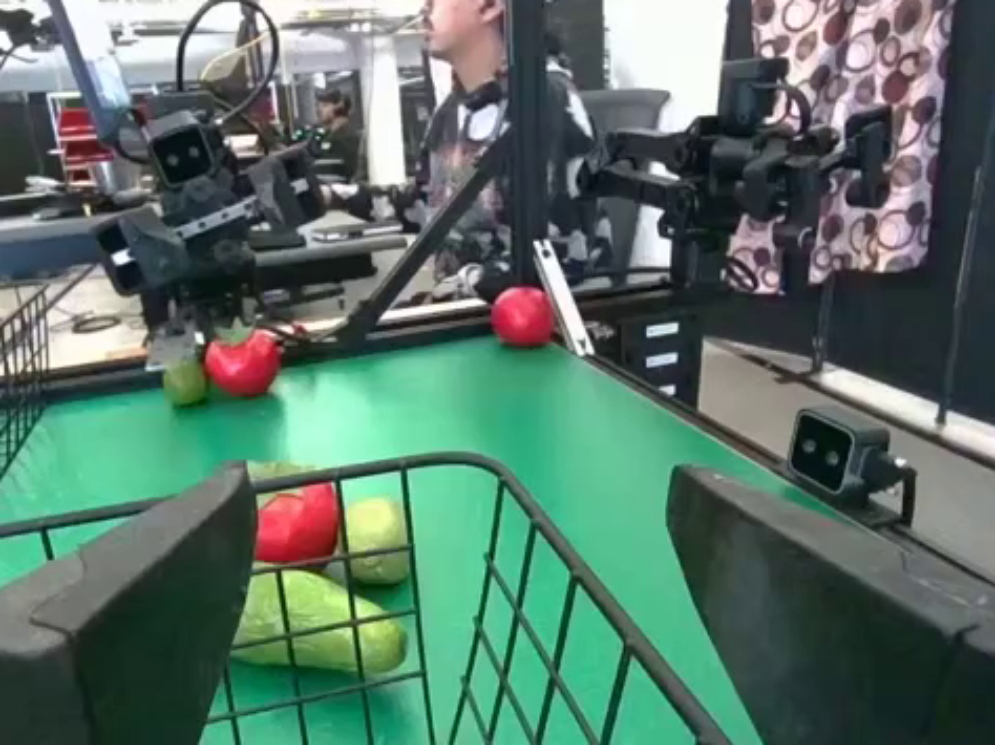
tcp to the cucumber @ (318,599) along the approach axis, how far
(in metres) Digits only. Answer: 0.169
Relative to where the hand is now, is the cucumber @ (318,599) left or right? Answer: left
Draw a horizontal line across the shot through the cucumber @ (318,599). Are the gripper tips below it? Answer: no
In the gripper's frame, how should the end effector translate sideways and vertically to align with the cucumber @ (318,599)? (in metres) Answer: left: 0.052, down: 0.155
